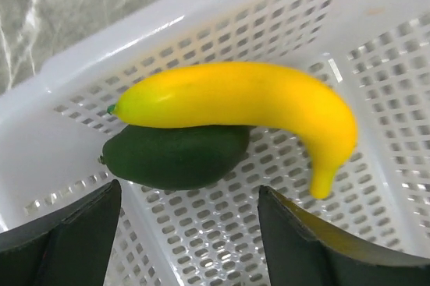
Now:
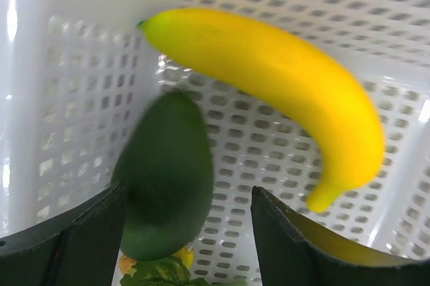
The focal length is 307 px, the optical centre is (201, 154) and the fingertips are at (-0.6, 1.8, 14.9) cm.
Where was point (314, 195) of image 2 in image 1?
[314, 183]
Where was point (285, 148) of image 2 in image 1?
[270, 153]
